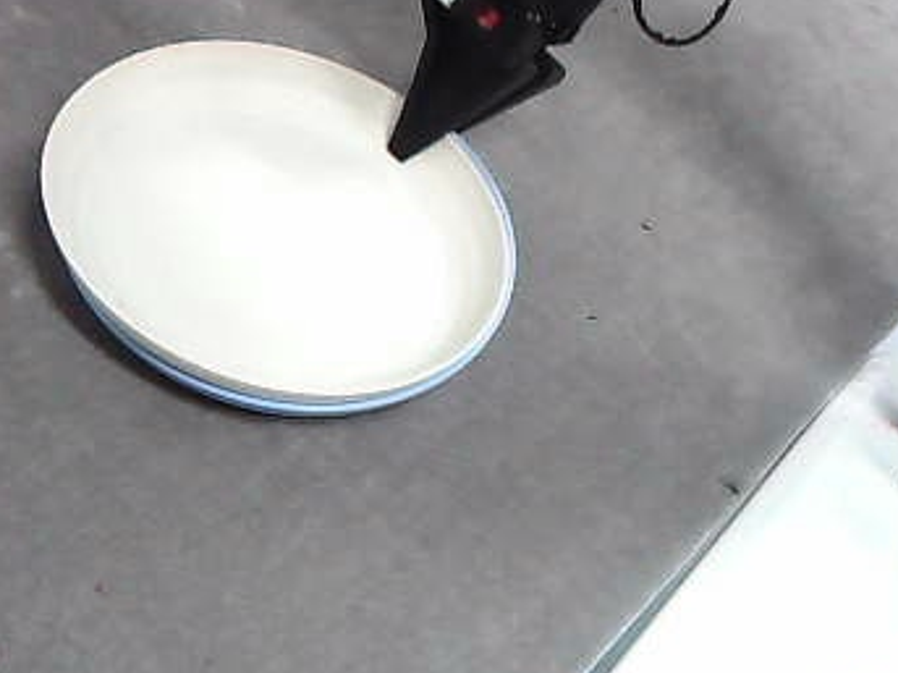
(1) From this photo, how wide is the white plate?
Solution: 8.1 inches
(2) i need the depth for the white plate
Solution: 21.4 inches
